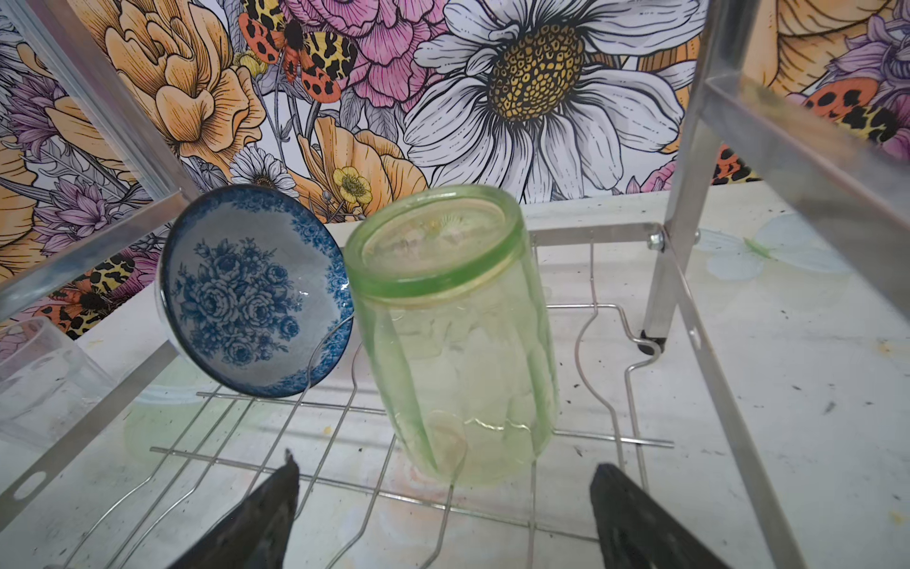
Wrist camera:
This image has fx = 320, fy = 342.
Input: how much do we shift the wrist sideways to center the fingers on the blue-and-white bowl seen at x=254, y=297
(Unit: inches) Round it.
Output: left by 5 in
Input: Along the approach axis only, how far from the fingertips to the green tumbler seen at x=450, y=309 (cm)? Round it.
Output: around 2 cm
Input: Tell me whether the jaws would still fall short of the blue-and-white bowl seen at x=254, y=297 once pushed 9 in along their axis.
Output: no
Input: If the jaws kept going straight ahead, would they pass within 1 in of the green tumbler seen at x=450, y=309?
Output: no
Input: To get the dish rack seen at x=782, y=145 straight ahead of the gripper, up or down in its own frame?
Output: up
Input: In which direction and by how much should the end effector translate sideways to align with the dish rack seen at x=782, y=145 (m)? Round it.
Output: right by 0.09 m
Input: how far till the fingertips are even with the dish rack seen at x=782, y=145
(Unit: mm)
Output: around 27 mm
